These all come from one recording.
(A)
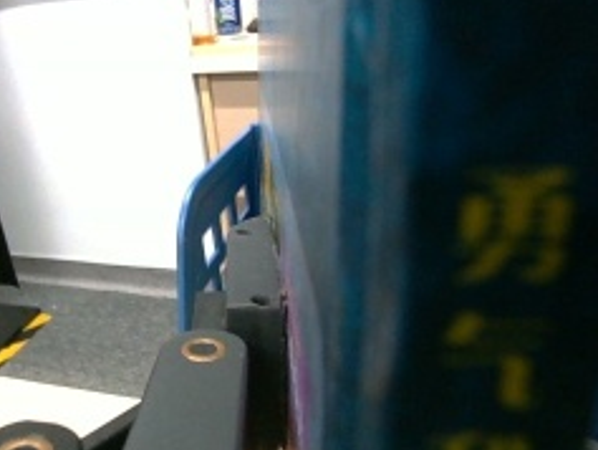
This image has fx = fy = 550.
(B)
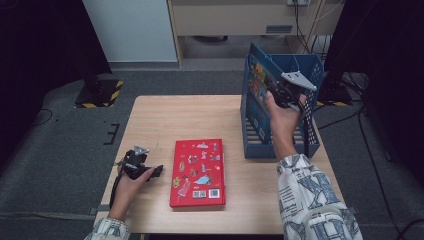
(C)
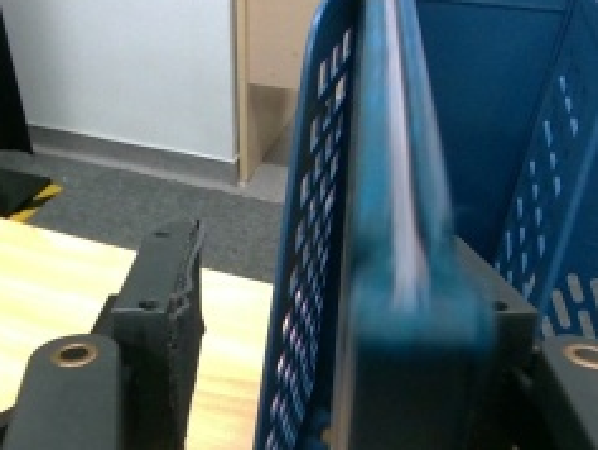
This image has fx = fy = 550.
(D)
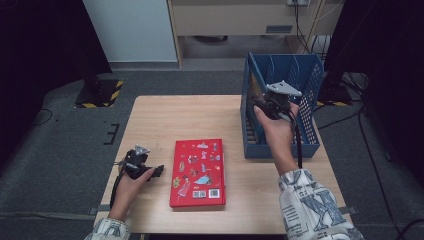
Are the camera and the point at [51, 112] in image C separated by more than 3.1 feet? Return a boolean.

True

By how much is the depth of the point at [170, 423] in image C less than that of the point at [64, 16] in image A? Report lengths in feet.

4.3 feet.

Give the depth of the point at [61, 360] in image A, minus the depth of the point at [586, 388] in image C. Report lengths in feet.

4.5 feet.

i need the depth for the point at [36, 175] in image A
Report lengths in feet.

About 5.4 feet.

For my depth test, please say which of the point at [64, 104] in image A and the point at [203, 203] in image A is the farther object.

The point at [64, 104] in image A.

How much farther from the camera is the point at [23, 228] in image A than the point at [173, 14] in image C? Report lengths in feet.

1.0 feet.

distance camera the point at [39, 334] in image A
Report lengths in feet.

About 5.1 feet.

